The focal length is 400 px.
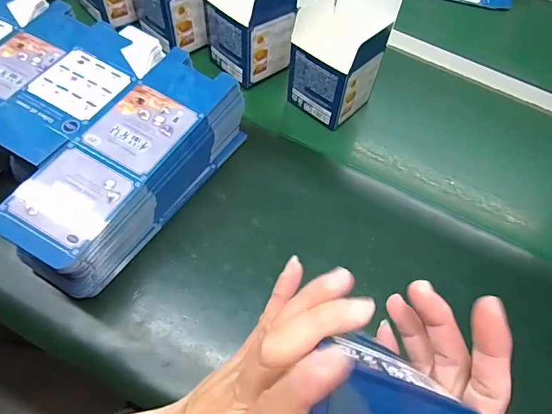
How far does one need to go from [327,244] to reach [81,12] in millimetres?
497

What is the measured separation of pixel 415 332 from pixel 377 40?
0.34 meters

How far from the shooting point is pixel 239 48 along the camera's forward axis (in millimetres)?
496

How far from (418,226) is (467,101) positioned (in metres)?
0.26

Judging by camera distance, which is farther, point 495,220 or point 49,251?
point 495,220

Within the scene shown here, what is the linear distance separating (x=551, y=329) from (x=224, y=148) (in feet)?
1.30

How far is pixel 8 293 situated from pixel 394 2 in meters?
0.48

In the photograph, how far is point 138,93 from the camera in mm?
406

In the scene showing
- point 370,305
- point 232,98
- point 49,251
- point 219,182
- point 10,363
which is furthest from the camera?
point 10,363

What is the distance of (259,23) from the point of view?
1.555ft

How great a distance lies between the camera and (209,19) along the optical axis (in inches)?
20.34

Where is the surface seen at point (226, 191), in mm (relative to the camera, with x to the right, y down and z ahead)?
(-55, -17, 465)

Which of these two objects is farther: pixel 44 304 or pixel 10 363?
pixel 10 363

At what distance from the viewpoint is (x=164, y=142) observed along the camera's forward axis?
38.4 cm

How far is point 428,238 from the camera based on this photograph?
43.4 cm

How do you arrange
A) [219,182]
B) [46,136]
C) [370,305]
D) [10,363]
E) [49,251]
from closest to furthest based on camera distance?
[370,305] → [49,251] → [46,136] → [219,182] → [10,363]

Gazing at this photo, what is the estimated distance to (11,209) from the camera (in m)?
0.35

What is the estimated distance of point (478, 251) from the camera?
417mm

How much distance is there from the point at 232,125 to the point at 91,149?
0.481 feet

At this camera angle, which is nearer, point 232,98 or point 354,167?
point 232,98

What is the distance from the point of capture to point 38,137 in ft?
1.25

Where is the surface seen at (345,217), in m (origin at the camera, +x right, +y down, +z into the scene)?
(0.079, 0.011, 0.446)

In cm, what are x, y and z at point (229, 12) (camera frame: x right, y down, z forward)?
(-5.8, -24.9, 51.7)
